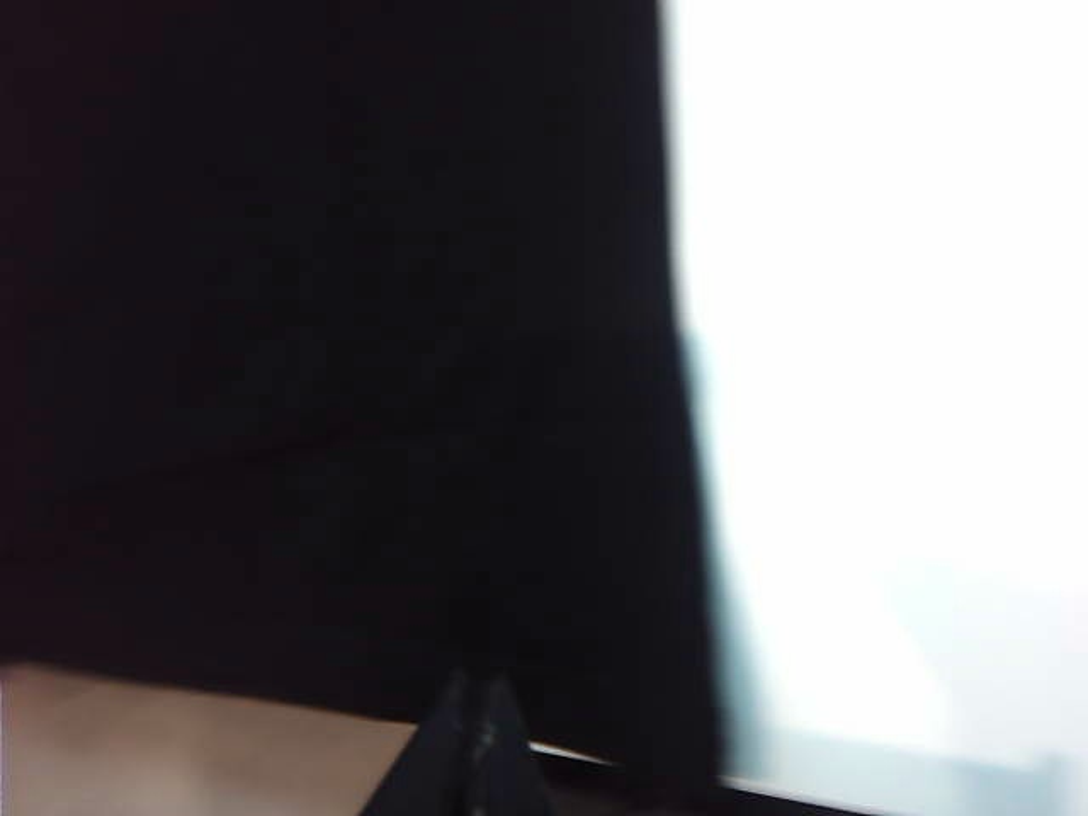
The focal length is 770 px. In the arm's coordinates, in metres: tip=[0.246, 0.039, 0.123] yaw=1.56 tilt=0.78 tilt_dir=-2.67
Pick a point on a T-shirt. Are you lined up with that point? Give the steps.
T-shirt: pixel (342, 340)
Where the gripper would land if it went straight down: (694, 610)
Error right in the image ≈ -0.111 m
Error up in the image ≈ 0.073 m
Image right, in the arm's axes = (cos(yaw), sin(yaw)) = (cos(1.56), sin(1.56)) = (0.011, 1.000)
Image up, in the arm's axes = (-sin(yaw), cos(yaw)) = (-1.000, 0.011)
Move = error right × image right + error up × image up = -0.111 × (0.011, 1.000) + 0.073 × (-1.000, 0.011) = (-0.074, -0.110) m
Goal = tip + move = (0.246, 0.039) + (-0.074, -0.110) = (0.172, -0.071) m
Distance to move = √((-0.074)² + (-0.110)²) = 0.133 m
Lined up (within 0.02 m)? 0.133 ≥ 0.02, so no
